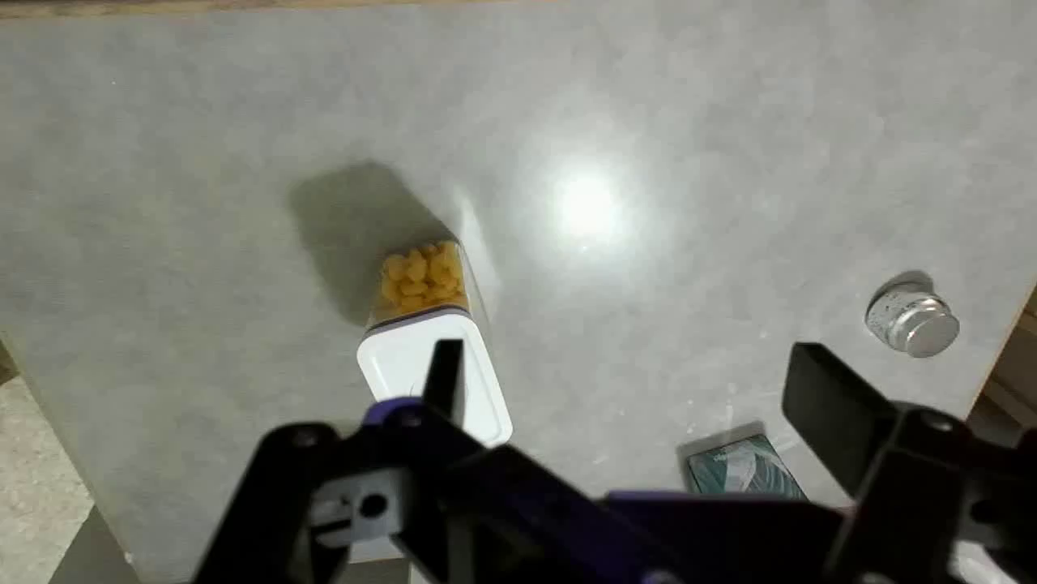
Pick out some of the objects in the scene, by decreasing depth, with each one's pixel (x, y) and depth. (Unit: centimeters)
- teal patterned box: [751, 464]; 81.6 cm
- small silver jar: [910, 318]; 70.4 cm
- clear plastic food container: [427, 293]; 54.8 cm

